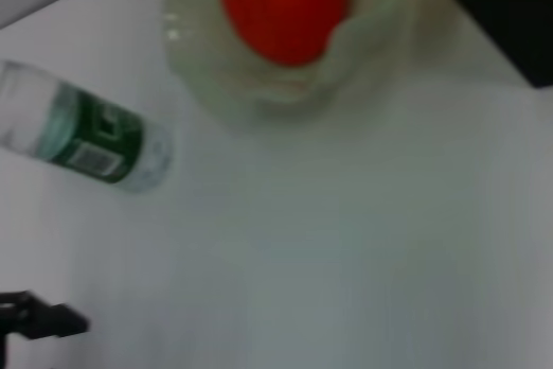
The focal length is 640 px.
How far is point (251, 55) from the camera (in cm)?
45.1
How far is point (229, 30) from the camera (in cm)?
45.6
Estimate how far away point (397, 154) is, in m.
0.371
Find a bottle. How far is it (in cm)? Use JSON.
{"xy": [57, 124], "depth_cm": 43.4}
